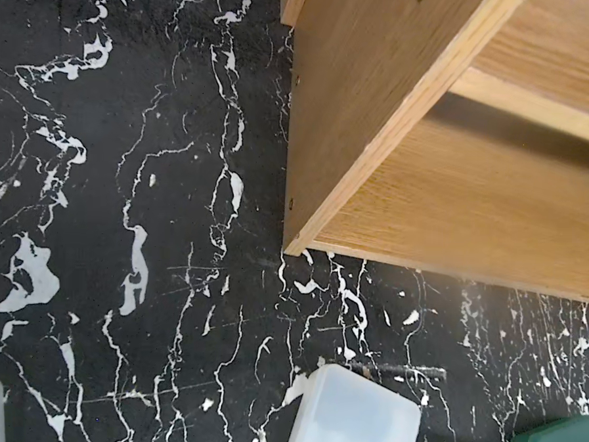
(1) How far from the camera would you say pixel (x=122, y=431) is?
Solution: ~22.6 cm
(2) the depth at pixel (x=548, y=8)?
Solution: ~18.5 cm
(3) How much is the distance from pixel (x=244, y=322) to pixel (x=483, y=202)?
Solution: ~21.1 cm
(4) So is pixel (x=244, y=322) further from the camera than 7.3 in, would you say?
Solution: yep
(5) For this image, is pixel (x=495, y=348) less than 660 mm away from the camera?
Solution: yep
